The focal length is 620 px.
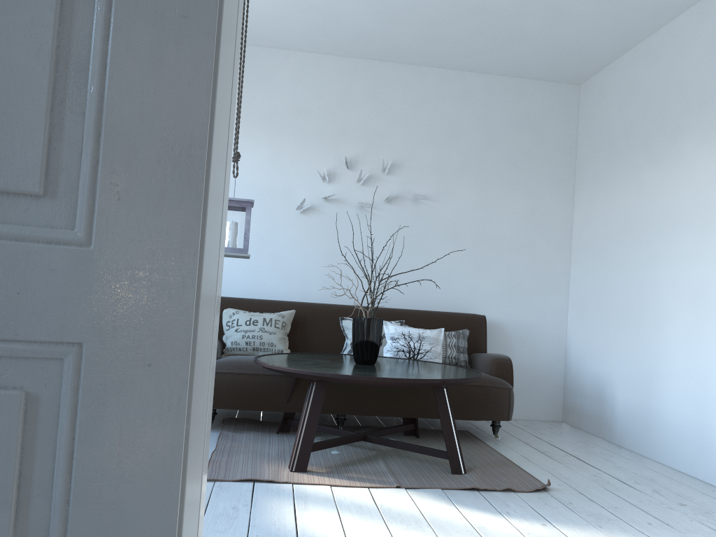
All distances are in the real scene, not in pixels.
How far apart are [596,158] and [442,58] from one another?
1.44 metres

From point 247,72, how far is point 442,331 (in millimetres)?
2509

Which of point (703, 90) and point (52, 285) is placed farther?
point (703, 90)

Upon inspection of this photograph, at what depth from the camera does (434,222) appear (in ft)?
16.4

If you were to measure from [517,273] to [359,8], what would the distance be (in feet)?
7.82

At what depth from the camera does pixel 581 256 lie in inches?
196

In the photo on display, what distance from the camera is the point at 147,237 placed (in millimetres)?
751

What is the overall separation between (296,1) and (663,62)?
2.45 meters

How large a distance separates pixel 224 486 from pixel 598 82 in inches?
162

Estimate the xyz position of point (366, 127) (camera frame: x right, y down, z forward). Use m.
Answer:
(0.06, -1.22, 4.95)

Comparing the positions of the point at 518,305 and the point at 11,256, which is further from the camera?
the point at 518,305

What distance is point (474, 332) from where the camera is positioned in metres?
4.74

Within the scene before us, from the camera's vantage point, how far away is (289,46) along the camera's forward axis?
483 cm

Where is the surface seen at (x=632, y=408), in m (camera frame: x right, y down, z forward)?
(1.83, 0.86, 4.13)

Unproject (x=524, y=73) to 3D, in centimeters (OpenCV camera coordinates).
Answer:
(136, -168, 505)

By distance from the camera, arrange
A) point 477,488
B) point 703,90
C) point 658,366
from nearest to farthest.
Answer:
point 477,488 < point 703,90 < point 658,366

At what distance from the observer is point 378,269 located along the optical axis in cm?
493

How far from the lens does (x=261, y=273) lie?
15.8 ft

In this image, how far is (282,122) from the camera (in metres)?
4.87

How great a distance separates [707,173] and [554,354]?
200 cm

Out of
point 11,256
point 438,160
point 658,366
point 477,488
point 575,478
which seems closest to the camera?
point 11,256

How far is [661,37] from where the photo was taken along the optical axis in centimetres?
411

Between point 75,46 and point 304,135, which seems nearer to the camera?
point 75,46
